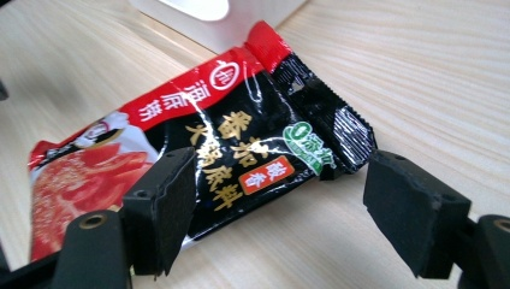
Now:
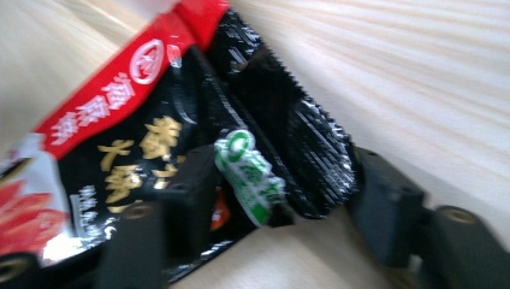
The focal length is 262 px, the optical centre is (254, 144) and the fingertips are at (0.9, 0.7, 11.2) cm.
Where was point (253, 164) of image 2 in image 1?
[313, 140]
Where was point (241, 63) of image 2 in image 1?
[300, 85]
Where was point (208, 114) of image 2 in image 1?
[276, 112]
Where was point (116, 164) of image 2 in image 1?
[201, 141]
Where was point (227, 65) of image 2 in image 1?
[289, 85]
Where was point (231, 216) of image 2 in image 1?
[294, 170]
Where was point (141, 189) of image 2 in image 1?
[223, 159]
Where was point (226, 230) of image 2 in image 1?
[292, 178]
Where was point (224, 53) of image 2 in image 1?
[286, 77]
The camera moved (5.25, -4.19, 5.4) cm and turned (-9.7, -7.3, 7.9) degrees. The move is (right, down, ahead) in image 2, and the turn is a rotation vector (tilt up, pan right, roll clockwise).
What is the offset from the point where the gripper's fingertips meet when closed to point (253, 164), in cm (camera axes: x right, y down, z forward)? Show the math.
Match in image 1: (313, 140)
Lens distortion: small
With the camera's turn undone = (313, 140) rotated by (9.7, 7.3, -7.9) degrees = (347, 83)
Shift in x = 347 − 253 = 94 px
Pixels from centre = 347 − 254 = 93 px
Depth = (focal length × move right − pixels from centre × move ahead) / shift = (262 × 5.25 − 93 × 5.4) / 94 = (1375.5 − 502.2) / 94 = 873.3 / 94 = 9.3 cm
Right of the camera = (x − centre x) × depth / focal length = (253 − 254) × 9.3 / 262 = 0.0 cm
Down from the camera = (y − centre y) × depth / focal length = (164 − 144) × 9.3 / 262 = 0.7 cm
From the fingertips = (right, down, depth) − fingertips = (0.0, 0.7, 9.3) − (0.9, 0.7, 11.2) = (-0.9, 0.0, -1.9) cm
Between the fingers? yes
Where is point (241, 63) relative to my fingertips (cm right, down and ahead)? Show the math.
Match in image 1: (300, 85)
Lens distortion: small
With the camera's turn undone = (300, 85) rotated by (9.7, 7.3, -7.9) degrees = (326, 25)
Shift in x = 326 − 241 = 85 px
Pixels from centre = 326 − 254 = 72 px
Depth = (focal length × move right − pixels from centre × move ahead) / shift = (262 × 5.25 − 72 × 5.4) / 85 = (1375.5 − 388.8) / 85 = 986.7 / 85 = 11.6 cm
Right of the camera = (x − centre x) × depth / focal length = (241 − 254) × 11.6 / 262 = -0.6 cm
Down from the camera = (y − centre y) × depth / focal length = (63 − 144) × 11.6 / 262 = -3.6 cm
From the fingertips = (right, down, depth) − fingertips = (-0.6, -3.6, 11.6) − (0.9, 0.7, 11.2) = (-1.5, -4.3, 0.4) cm
Between the fingers? no
